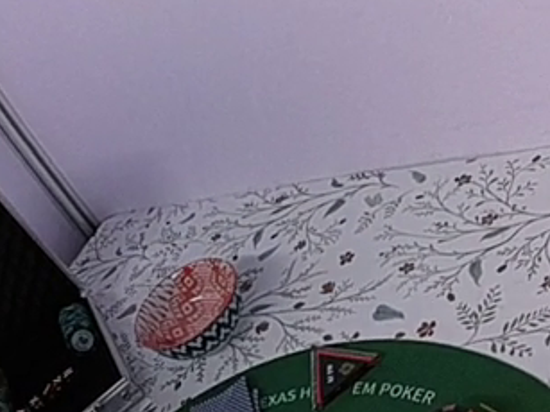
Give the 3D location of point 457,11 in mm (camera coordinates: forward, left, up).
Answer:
(533, -167, 183)

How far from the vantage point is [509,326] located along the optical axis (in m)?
0.44

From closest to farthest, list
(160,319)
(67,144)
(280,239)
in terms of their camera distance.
1. (160,319)
2. (280,239)
3. (67,144)

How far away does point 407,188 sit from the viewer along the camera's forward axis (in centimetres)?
64.3

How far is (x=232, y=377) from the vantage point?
1.796ft

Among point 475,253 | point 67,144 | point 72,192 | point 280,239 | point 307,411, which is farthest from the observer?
point 72,192

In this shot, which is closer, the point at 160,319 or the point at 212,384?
the point at 212,384

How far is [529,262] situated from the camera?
1.573 ft

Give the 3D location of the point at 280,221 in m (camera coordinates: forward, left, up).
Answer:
(0.718, -0.006, -0.018)

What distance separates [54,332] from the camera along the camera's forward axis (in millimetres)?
721

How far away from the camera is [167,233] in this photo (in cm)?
83.4

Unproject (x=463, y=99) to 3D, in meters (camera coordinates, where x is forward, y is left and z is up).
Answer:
(0.594, -0.189, 0.110)

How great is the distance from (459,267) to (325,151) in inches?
9.99

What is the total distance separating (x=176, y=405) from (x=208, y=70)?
1.237 ft

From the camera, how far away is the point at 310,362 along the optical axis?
1.680ft

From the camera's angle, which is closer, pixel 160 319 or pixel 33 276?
pixel 160 319

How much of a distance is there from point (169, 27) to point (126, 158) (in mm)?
250

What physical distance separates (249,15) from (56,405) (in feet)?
1.55

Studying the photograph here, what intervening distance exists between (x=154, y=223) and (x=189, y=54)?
0.28 meters

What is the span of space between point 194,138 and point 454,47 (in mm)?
366

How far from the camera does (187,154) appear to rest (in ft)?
2.67

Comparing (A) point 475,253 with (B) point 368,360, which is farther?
(A) point 475,253

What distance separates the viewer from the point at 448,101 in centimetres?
60.3
